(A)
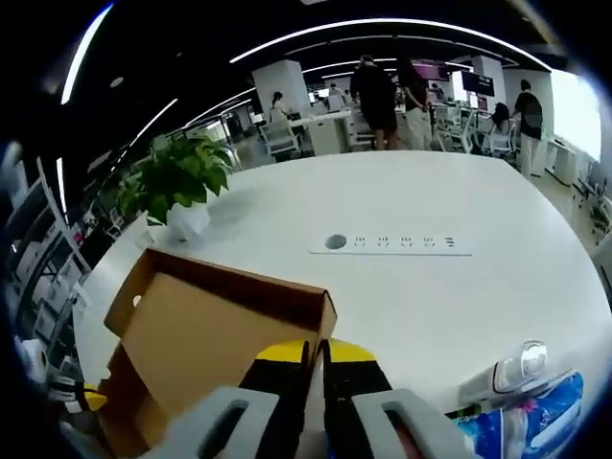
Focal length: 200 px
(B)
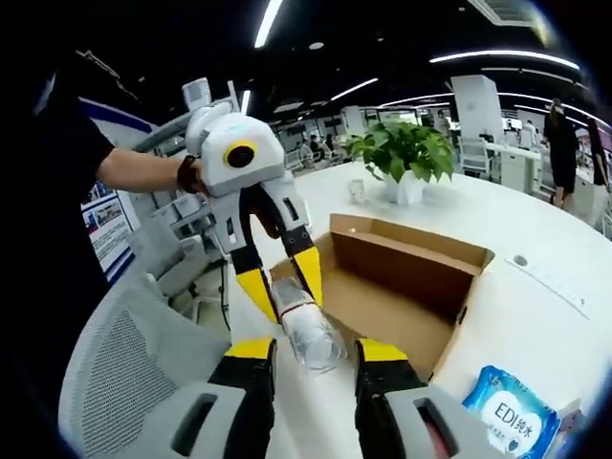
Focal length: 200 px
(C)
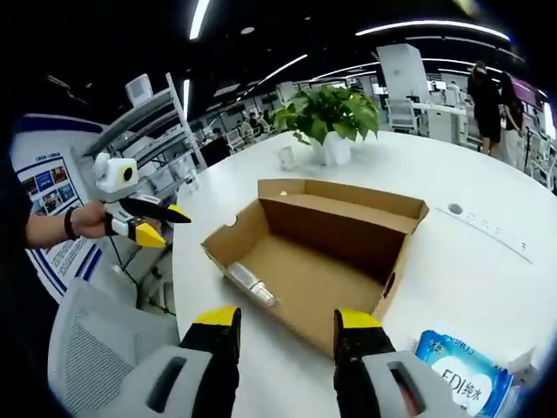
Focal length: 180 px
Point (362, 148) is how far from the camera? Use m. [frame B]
0.598 metres

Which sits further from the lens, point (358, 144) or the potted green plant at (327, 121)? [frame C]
point (358, 144)

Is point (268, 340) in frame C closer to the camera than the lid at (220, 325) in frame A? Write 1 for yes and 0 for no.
0

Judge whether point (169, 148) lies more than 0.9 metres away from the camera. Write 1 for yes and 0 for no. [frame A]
0

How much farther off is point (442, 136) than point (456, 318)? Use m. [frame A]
1.812 metres

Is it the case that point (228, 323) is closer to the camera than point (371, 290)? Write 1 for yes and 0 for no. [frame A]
1

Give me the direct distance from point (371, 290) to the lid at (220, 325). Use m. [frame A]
0.205 metres

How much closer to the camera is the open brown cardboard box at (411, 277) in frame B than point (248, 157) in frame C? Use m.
0.887 metres

